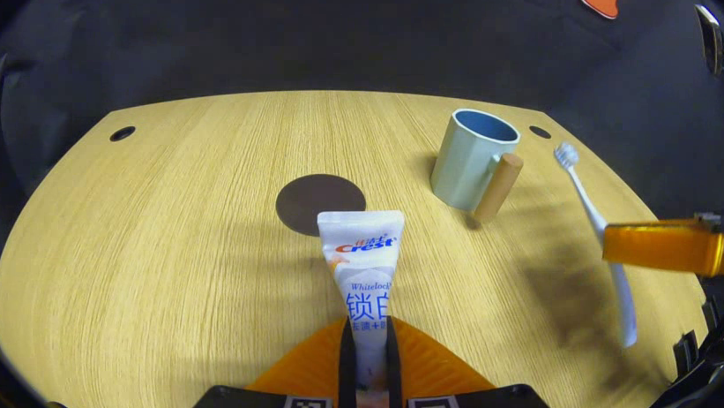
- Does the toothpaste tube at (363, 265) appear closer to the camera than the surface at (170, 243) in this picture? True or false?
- true
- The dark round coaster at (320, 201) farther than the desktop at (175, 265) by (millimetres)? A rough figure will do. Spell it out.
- eighty-three millimetres
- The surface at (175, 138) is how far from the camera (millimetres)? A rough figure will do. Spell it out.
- three hundred seventy-three millimetres
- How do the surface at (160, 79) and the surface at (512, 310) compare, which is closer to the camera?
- the surface at (512, 310)
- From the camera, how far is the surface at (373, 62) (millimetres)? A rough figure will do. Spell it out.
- five hundred millimetres
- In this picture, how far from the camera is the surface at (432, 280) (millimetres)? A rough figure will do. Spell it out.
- two hundred forty-two millimetres
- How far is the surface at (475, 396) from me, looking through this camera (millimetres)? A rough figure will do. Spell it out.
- sixty-four millimetres
